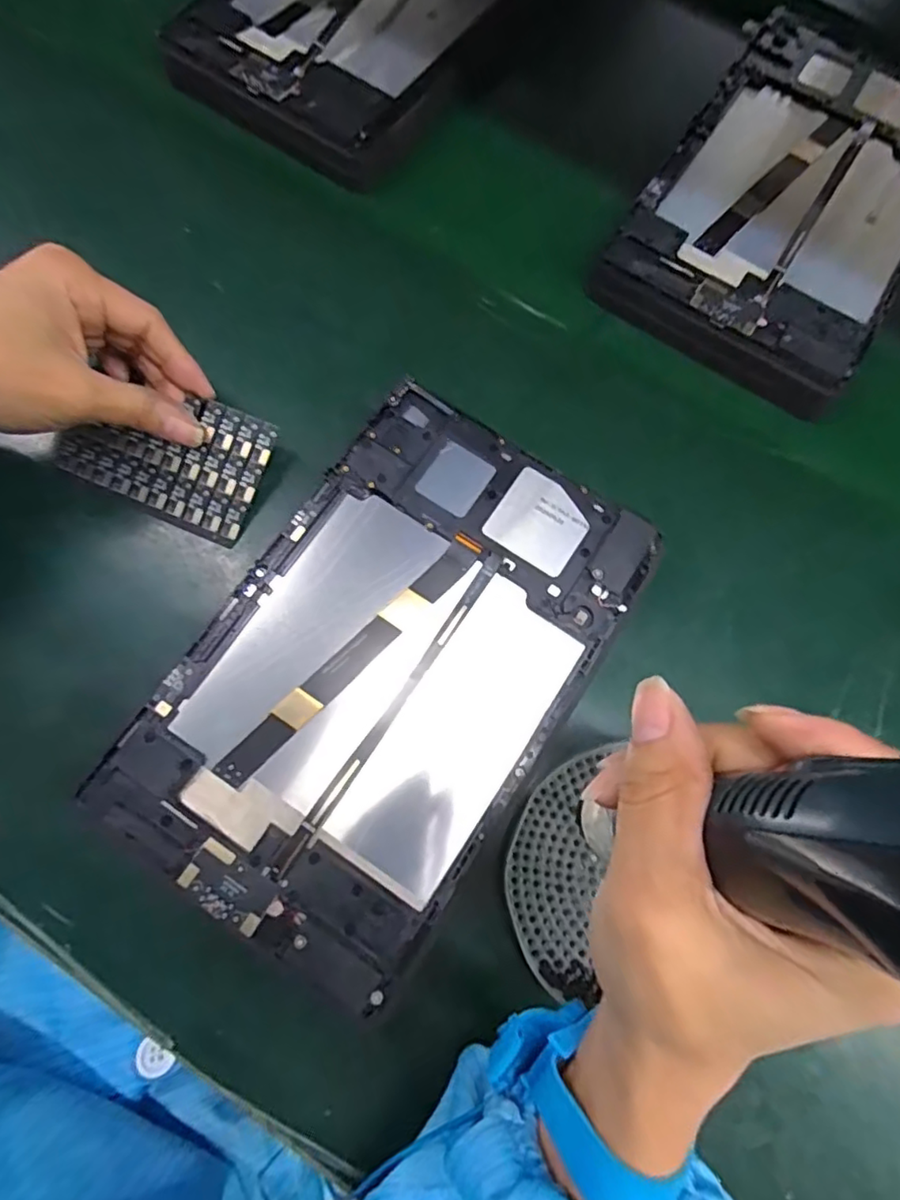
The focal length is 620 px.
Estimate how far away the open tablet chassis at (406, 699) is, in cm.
27.3
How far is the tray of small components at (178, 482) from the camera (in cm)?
30.8
